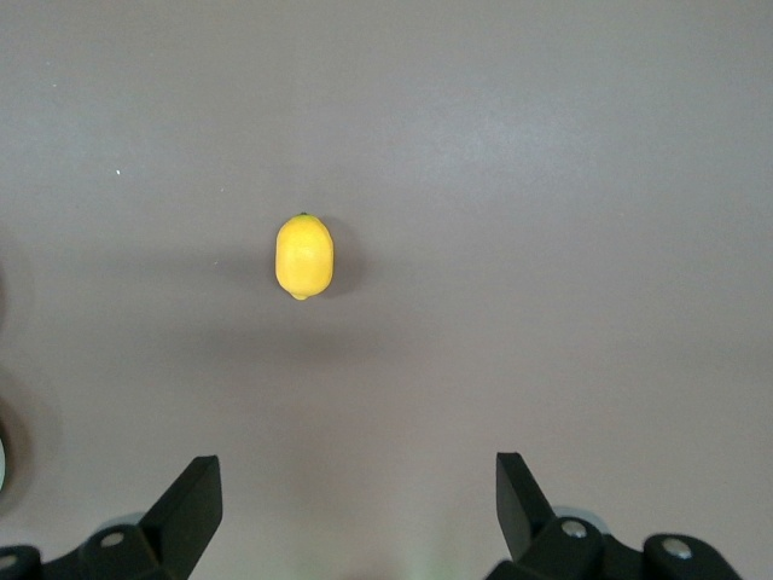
Please estimate the real-world length of the lemon at (304, 242), taking its longest visible dimension. No need to be exact. Answer: approximately 4 inches
How wide is the lemon at (304, 242), for grasping purposes? No need to be exact. Answer: approximately 2 inches
Camera distance of the lemon at (304, 242)? No need to be exact. Answer: approximately 19 inches
